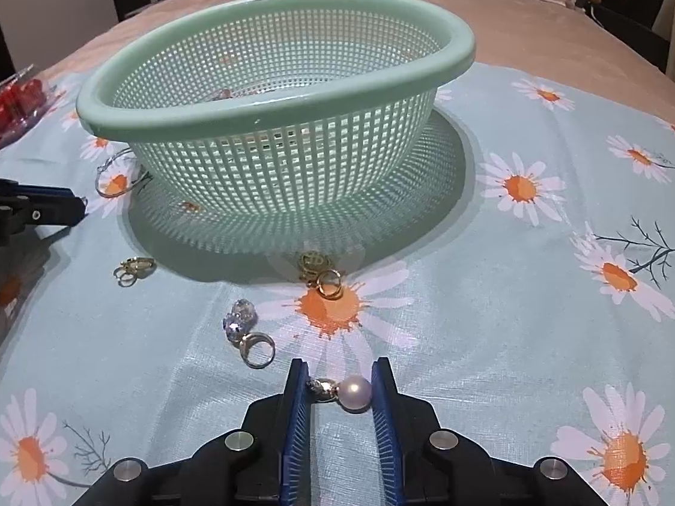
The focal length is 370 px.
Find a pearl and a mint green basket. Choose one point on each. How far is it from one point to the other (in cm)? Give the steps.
Pearl: at (356, 388), depth ≈ 11.8 cm
Mint green basket: at (269, 104), depth ≈ 9.9 cm
Gap across the image ≈ 9.1 cm
Depth gap = 11.8 - 9.9 = 1.9 cm
Straight-line distance = sqrt(gap across the image^2 + depth gap^2) = sqrt(9.1^2 + 1.9^2) = 9.3 cm
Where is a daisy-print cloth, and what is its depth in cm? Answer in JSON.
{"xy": [606, 304], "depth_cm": 13.5}
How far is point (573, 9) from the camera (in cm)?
81.3
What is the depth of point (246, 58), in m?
0.241
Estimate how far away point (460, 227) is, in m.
0.166
